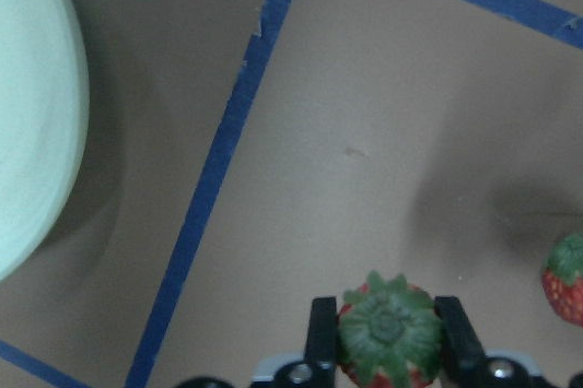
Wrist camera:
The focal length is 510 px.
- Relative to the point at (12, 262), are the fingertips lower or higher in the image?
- Lower
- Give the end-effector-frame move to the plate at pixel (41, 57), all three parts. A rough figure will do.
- Left 0.13 m; up 0.09 m; forward 0.05 m
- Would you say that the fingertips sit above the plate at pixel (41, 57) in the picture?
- No
